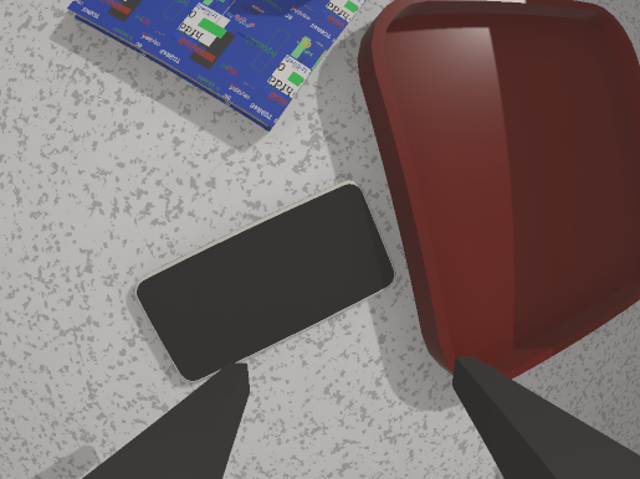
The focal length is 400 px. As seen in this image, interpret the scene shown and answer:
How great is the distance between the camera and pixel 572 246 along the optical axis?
290mm

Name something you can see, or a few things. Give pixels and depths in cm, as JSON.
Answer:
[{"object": "phone", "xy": [266, 282], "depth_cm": 23.0}, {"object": "tray", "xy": [515, 169], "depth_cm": 27.0}]

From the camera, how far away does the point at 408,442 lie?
0.272m

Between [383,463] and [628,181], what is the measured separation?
0.341m

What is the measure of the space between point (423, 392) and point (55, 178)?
0.944ft

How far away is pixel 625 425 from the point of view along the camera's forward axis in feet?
1.140

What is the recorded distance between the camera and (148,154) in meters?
0.217

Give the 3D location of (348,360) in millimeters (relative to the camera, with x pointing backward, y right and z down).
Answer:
(-255, 19, 80)

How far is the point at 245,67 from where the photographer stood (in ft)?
0.692

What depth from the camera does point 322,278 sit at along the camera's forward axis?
0.780ft

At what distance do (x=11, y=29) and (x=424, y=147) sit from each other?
293mm

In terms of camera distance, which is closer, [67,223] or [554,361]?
[67,223]

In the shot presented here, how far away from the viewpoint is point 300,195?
0.239 m

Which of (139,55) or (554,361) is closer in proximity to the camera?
(139,55)

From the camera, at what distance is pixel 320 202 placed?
0.767 feet

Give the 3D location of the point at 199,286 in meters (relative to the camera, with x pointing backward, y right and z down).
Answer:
(-0.222, -0.069, 0.026)

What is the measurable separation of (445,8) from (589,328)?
273 millimetres
